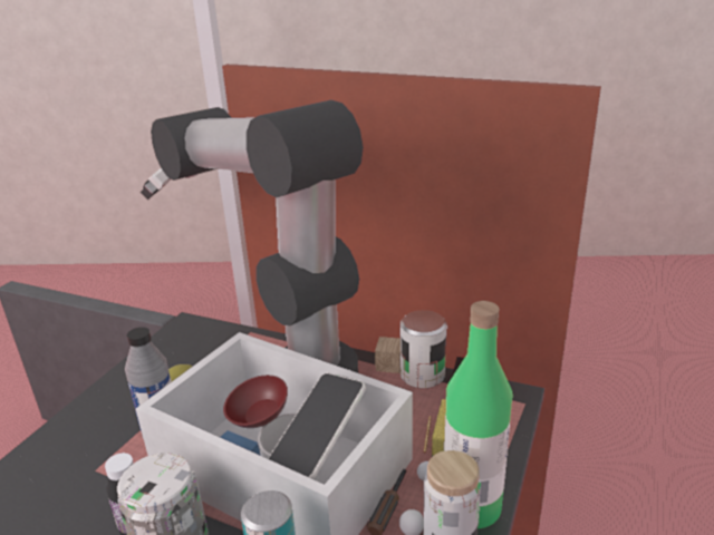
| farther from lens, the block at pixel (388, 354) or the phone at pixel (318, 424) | the block |
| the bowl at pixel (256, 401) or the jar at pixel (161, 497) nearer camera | the jar |
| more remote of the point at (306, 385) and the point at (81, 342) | the point at (81, 342) |
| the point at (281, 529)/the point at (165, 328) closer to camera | the point at (281, 529) |
